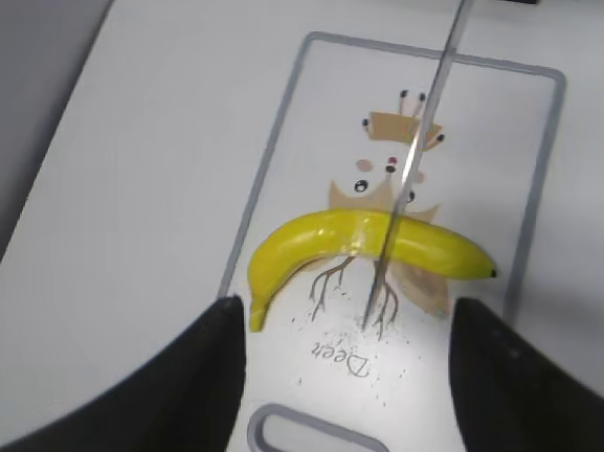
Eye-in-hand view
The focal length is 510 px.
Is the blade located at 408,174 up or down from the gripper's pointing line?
down
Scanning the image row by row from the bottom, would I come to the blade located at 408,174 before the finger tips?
no
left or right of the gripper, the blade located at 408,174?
right
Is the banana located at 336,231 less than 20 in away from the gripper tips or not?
yes
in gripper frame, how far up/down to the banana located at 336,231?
down: 3.1 in
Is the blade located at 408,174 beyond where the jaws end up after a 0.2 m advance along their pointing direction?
yes
